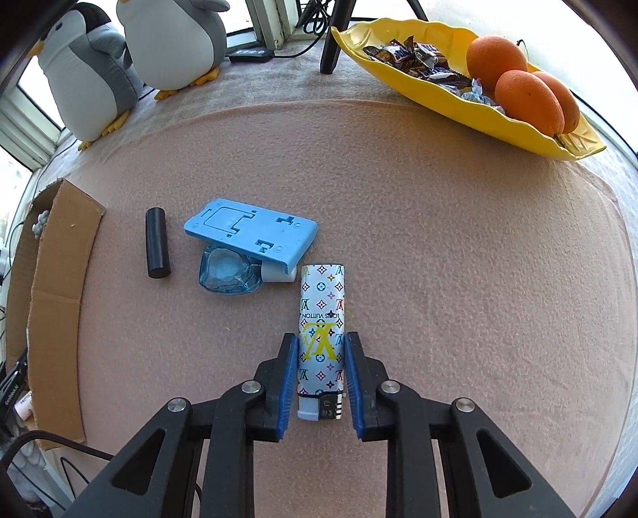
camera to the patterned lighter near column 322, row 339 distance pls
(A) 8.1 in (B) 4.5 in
B
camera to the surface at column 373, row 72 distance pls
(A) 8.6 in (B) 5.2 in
B
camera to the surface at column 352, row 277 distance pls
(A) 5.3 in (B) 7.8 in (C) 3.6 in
A
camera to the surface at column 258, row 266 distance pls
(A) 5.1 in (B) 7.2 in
A
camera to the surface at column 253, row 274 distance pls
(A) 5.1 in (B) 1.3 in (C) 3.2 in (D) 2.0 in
A
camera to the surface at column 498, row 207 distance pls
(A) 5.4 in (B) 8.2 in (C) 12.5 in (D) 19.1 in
A
